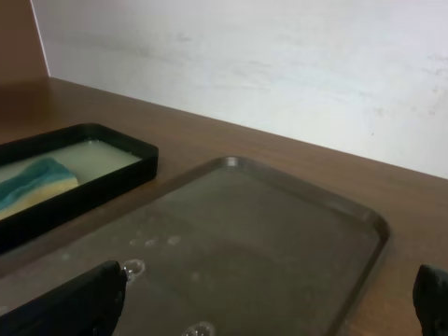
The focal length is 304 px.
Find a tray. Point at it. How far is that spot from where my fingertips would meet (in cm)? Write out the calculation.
Where the fingertips would meet: pixel (267, 277), depth ≈ 9.5 cm
Tray: pixel (271, 318), depth ≈ 27.9 cm
Ahead = object depth − fingertip depth = 27.9 − 9.5 = 18.4 cm
Right of the fingertips ≈ 0.3 cm
Down from the fingertips ≈ 10.6 cm
Distance = √(ahead² + right² + down²) = √(18.4² + 0.3² + 10.6²) = 21.2 cm
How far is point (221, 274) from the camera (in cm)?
31.9
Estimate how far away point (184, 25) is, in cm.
69.4
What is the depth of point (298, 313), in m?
0.287
